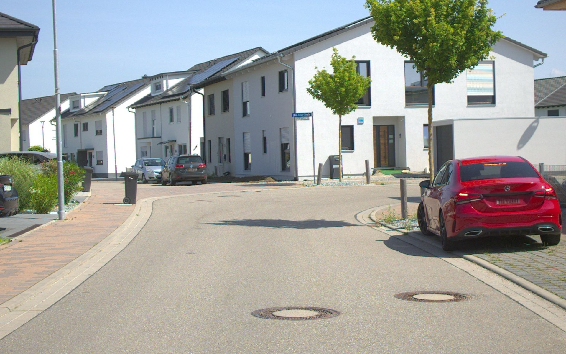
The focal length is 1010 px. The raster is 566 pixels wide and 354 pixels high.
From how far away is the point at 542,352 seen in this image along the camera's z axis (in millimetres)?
8011

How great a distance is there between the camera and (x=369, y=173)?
48631 mm

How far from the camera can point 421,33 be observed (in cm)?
2107

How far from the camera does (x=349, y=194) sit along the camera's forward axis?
111 ft

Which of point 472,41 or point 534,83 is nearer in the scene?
point 472,41

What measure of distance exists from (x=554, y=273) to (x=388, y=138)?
37363 mm

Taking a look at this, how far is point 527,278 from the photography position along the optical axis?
40.3ft

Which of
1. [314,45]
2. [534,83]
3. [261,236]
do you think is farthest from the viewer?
[534,83]

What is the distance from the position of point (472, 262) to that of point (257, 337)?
21.9 ft

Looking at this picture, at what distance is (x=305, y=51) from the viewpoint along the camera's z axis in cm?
4748

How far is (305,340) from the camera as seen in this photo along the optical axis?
333 inches

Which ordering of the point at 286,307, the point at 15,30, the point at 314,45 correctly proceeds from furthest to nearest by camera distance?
the point at 314,45 > the point at 15,30 > the point at 286,307

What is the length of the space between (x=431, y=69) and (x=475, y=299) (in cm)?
1071

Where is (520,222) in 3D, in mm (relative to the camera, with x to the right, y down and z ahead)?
(3483, 706, 14716)

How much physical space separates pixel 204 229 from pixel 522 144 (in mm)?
27709

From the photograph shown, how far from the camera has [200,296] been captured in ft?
36.2

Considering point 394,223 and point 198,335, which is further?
point 394,223

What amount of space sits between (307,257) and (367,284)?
306 cm

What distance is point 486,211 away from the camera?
14.8 meters

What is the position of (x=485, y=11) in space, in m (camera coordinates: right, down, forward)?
(4.07, -3.21, 20.13)

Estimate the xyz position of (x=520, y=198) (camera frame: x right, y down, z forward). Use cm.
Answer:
(350, 36, 1481)

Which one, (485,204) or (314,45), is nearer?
(485,204)

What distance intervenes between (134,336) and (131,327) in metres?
0.44
